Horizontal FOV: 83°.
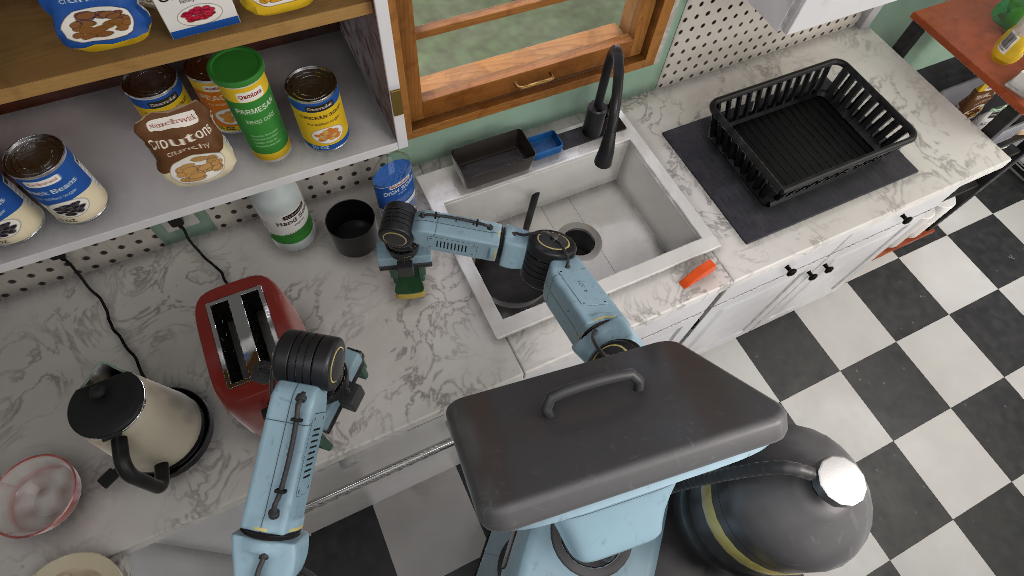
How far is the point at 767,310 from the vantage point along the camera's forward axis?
2.059 metres

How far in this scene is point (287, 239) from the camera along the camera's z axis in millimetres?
1312

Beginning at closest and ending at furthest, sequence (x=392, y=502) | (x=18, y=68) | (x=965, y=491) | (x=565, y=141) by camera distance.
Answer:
(x=18, y=68) → (x=565, y=141) → (x=392, y=502) → (x=965, y=491)

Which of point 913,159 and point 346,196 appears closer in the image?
point 346,196

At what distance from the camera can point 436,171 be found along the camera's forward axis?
148.5 cm

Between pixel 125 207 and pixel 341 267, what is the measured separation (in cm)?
52.1

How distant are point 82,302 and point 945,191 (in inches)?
86.74

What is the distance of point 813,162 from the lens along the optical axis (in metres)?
1.577

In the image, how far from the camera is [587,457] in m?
0.473

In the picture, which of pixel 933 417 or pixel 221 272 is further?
pixel 933 417

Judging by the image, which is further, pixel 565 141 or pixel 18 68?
pixel 565 141

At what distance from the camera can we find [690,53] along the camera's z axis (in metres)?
1.623

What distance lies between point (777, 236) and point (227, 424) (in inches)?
53.31

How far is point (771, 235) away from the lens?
147.0cm

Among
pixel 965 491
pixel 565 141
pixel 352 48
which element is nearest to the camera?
pixel 352 48

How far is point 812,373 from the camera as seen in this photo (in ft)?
7.468

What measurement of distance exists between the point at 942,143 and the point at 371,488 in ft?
6.307

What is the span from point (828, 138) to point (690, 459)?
1.489 m

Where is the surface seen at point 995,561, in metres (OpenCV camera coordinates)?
(1.671, 0.945, 1.987)

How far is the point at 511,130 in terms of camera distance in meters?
1.564

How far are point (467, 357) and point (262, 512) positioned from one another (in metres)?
0.647

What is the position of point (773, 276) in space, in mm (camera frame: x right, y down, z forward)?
(752, -33, 1653)

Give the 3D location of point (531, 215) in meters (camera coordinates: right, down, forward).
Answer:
(0.053, -0.198, 1.570)
